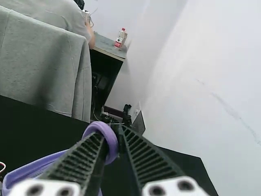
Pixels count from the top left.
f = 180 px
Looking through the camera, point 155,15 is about 172 cm away.
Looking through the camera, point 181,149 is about 91 cm away.
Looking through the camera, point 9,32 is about 63 cm away.
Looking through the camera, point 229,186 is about 60 cm away.
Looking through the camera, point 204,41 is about 107 cm away.
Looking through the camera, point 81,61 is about 76 cm away.
